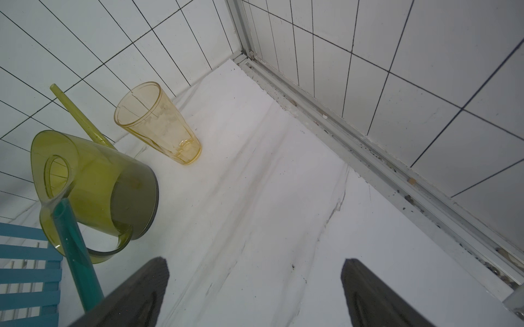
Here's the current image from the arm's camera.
Q: Which side edge of the image, left or right, would the translucent yellow cup reach first if pushed sideways along the shortest route out?
A: left
Q: Would lifting the translucent yellow cup straight up in the picture leave it on the right side of the image?
A: no
